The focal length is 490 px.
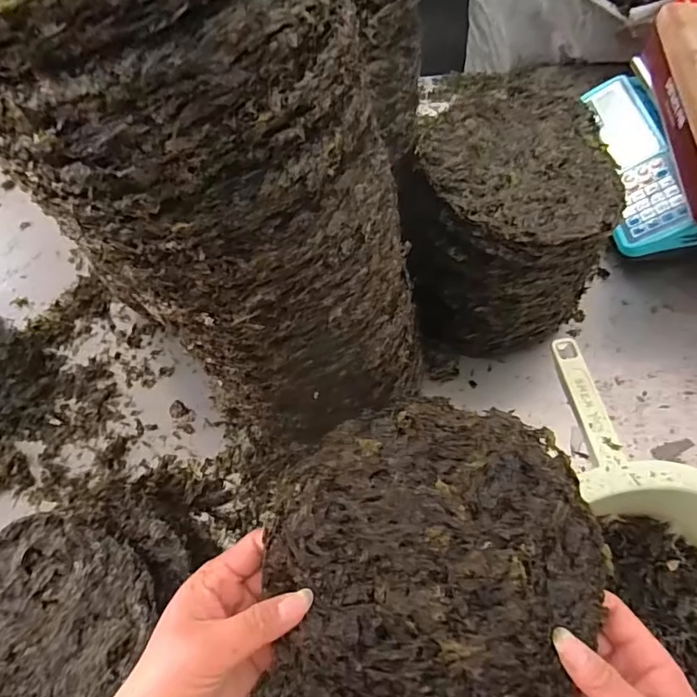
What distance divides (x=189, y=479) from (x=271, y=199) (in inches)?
14.51

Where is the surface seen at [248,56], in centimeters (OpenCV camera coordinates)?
(-4.0, -11.9, 20.6)

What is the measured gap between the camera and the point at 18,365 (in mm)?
614

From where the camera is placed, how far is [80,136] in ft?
0.680

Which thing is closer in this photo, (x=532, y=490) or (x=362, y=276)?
(x=532, y=490)

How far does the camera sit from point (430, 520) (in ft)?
0.909

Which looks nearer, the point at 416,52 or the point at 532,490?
the point at 532,490

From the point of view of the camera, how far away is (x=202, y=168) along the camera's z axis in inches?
8.95

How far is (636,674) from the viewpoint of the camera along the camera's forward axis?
10.76 inches

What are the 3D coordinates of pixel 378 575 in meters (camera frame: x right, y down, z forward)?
(0.018, 0.130, 0.273)

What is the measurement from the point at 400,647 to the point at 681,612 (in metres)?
0.283

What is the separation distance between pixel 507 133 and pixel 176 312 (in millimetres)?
398

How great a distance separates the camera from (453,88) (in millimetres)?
948

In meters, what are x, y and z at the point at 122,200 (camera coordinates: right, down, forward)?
(-0.103, -0.068, 0.232)

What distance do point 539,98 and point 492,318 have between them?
50.1 centimetres

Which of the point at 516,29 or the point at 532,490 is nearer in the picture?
the point at 532,490

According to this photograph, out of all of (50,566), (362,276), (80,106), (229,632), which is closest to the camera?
(80,106)

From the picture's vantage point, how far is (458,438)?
0.935ft

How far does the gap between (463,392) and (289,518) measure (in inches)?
13.32

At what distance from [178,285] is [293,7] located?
148 mm

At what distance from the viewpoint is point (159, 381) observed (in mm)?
600

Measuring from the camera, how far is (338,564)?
27.4cm

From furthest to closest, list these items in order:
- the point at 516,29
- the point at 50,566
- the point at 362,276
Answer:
the point at 516,29
the point at 50,566
the point at 362,276
